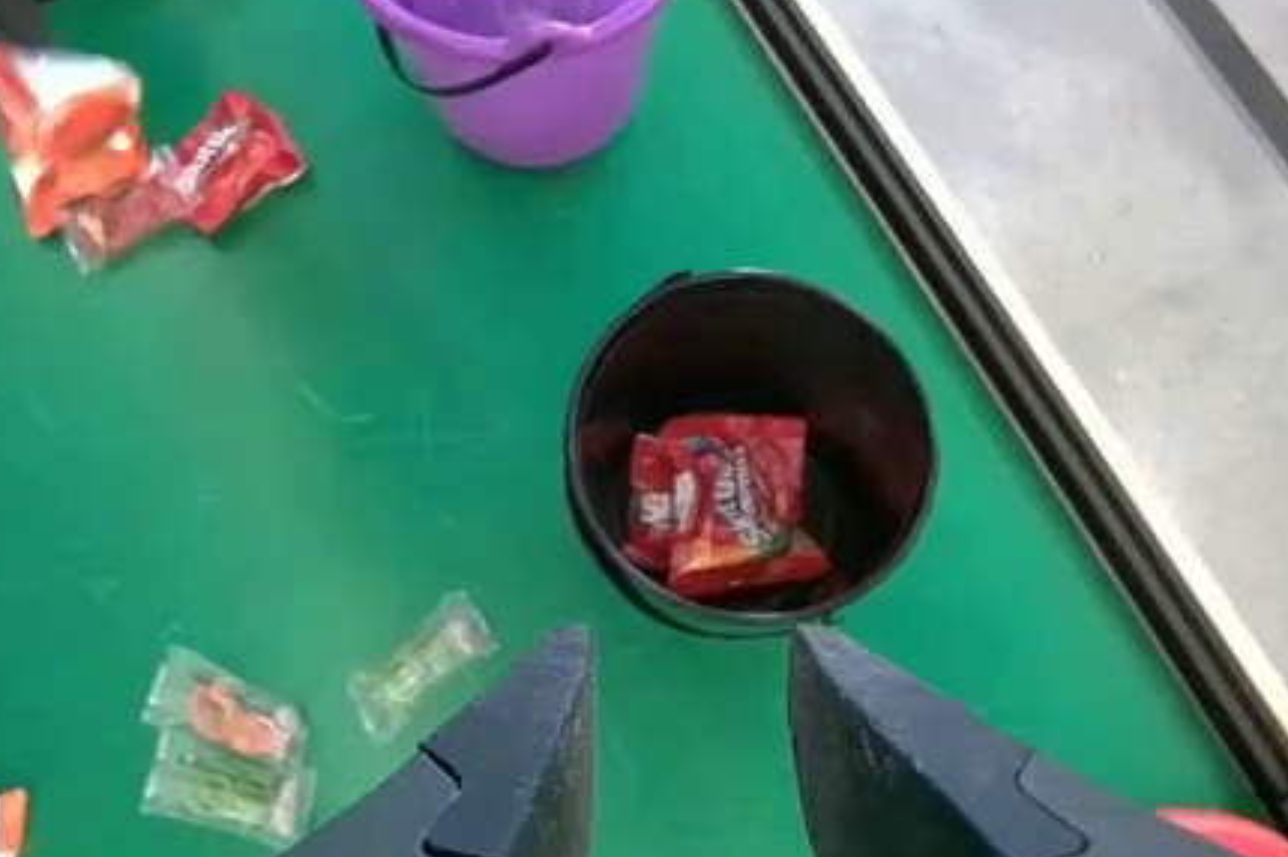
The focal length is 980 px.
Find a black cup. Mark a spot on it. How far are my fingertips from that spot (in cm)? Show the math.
Where the fingertips would meet: at (719, 681), depth ≈ 10.9 cm
Black cup: at (738, 343), depth ≈ 44.1 cm
Ahead = object depth − fingertip depth = 44.1 − 10.9 = 33.2 cm
Right of the fingertips ≈ 4.1 cm
Down from the fingertips ≈ -9.6 cm
Straight-line distance = √(ahead² + right² + down²) = √(33.2² + 4.1² + (-9.6)²) = 34.8 cm
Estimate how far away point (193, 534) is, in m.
0.489
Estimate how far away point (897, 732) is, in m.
0.079
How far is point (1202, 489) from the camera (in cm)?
137.9
